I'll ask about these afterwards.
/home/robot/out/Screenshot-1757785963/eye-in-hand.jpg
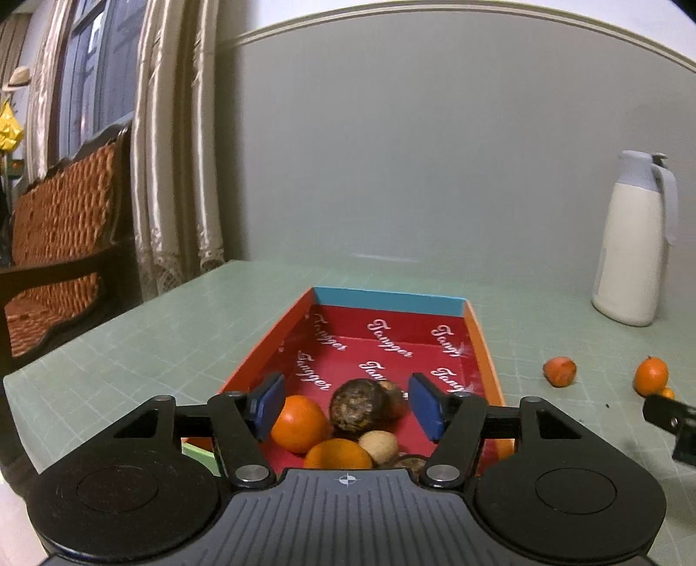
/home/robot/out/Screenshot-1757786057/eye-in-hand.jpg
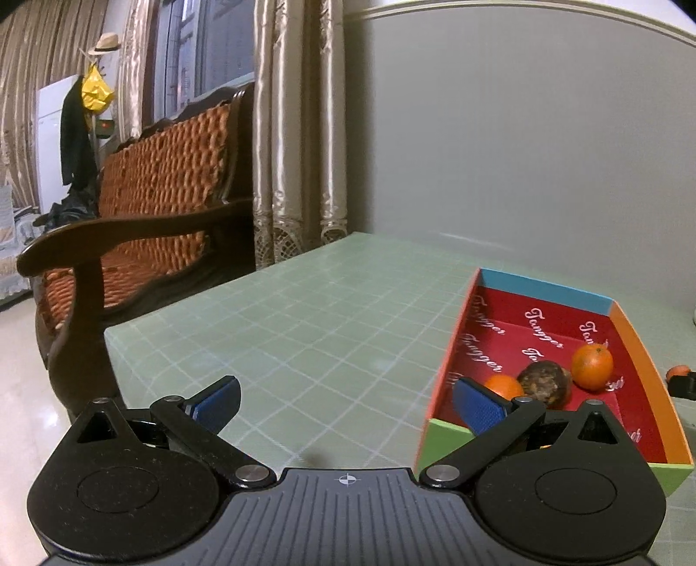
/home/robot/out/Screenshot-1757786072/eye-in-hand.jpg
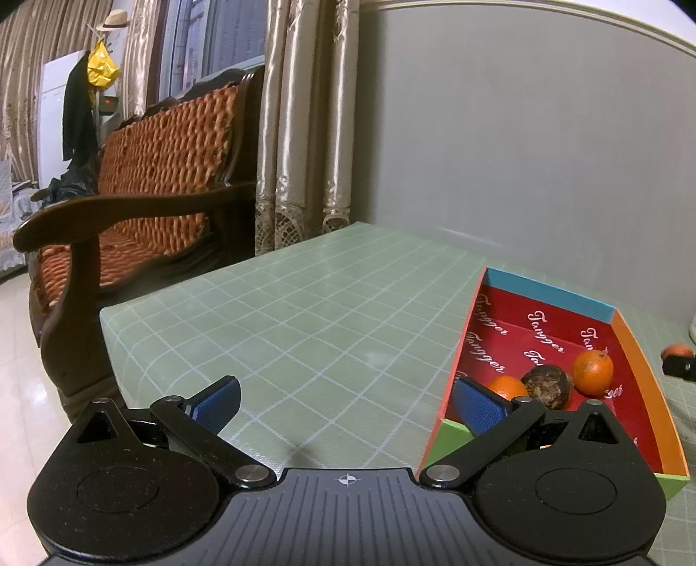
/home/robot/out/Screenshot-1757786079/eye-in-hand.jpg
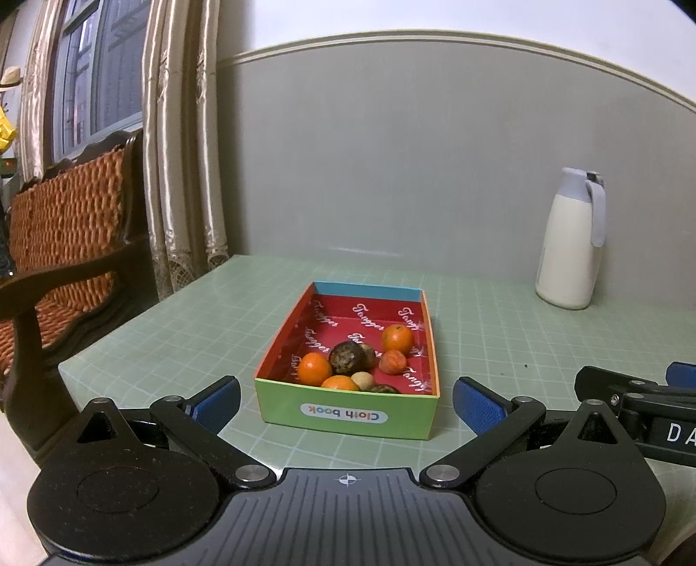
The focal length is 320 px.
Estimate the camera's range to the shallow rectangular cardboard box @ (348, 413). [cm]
28.0 centimetres
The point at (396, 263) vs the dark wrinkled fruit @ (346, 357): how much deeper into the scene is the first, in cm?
39.4 centimetres
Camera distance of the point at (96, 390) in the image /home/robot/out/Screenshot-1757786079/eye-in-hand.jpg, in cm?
31.4 centimetres
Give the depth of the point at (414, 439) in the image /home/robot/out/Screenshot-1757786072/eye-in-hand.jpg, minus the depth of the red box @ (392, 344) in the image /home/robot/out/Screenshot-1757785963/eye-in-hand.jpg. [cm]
-15.4 centimetres
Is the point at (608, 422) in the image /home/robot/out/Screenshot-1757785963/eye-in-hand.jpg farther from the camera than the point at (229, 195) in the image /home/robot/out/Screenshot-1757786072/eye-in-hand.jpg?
No
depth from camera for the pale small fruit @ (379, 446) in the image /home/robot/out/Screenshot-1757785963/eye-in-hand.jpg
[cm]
18.6 centimetres
